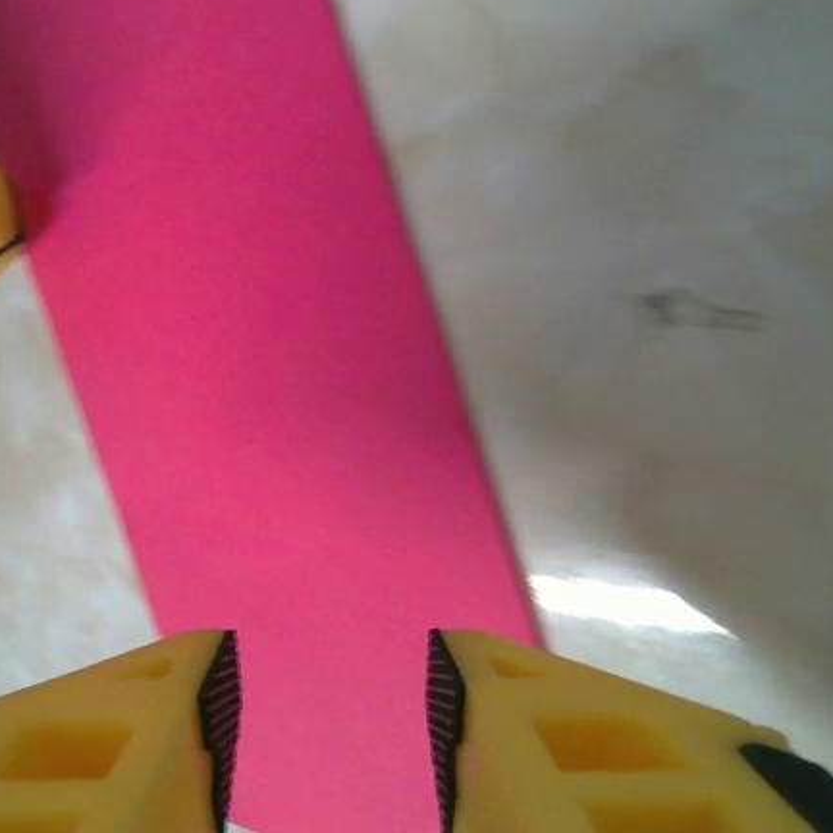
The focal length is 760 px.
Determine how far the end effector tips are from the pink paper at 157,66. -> 11.1 cm
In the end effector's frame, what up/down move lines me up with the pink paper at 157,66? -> up: 6.3 cm
